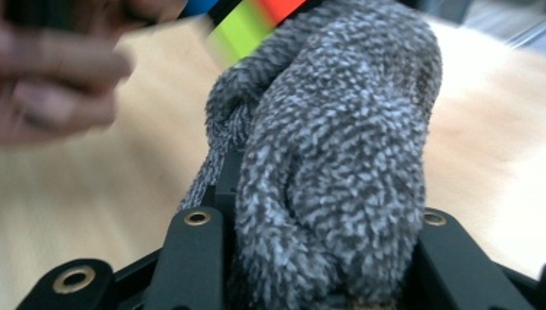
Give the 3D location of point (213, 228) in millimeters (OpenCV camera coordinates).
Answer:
(-13, 16, 70)

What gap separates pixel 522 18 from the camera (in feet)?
7.294

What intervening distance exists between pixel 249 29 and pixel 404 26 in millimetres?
41

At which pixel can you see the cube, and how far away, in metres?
[268, 5], 0.083 metres

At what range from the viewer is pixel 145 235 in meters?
0.195

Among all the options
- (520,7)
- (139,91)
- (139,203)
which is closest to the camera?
(139,203)

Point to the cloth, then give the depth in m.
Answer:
[333, 157], 0.066 m

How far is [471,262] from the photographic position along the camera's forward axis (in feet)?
0.201

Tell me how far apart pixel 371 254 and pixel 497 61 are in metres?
0.429

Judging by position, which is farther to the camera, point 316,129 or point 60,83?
point 60,83

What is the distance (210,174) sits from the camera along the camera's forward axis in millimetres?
99

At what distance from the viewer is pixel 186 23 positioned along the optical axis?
44.7 cm

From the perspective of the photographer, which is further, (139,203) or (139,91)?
(139,91)

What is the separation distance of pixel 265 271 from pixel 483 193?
0.224 m

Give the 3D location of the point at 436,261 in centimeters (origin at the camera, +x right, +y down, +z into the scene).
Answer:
(3.2, 2.1, 6.2)

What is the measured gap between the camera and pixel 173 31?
429mm

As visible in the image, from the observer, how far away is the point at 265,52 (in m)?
0.081

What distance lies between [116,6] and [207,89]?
158mm

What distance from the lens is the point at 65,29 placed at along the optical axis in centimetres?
14.3
